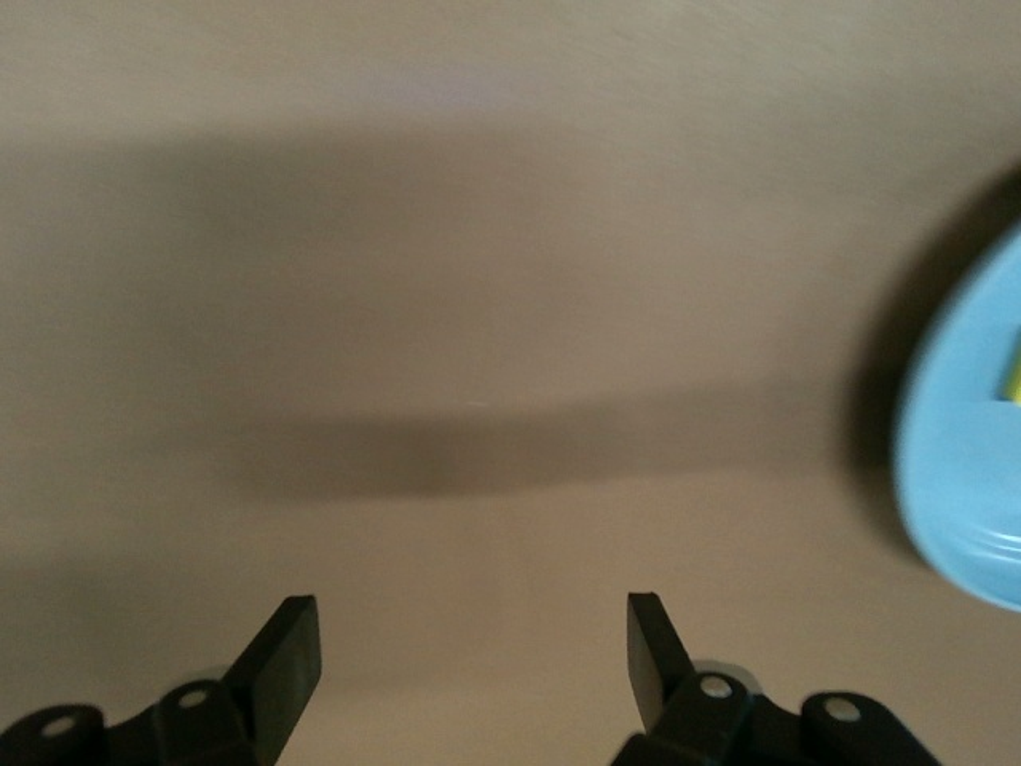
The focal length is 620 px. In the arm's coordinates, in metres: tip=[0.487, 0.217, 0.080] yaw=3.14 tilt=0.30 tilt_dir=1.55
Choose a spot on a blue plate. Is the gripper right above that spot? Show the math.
Blue plate: pixel (959, 430)
Where the gripper would land: (484, 452)
Error right in the image ≈ 0.182 m
Error up in the image ≈ 0.008 m
Image right, in the arm's axes = (cos(yaw), sin(yaw)) = (cos(3.14), sin(3.14)) = (-1.000, 0.002)
Image up, in the arm's axes = (-sin(yaw), cos(yaw)) = (-0.002, -1.000)
Move = error right × image right + error up × image up = 0.182 × (-1.000, 0.002) + 0.008 × (-0.002, -1.000) = (-0.182, -0.008) m
Goal = tip + move = (0.487, 0.217) + (-0.182, -0.008) = (0.305, 0.209) m
Distance to move = √((-0.182)² + (-0.008)²) = 0.182 m
Lined up (within 0.02 m)? 0.182 ≥ 0.02, so no
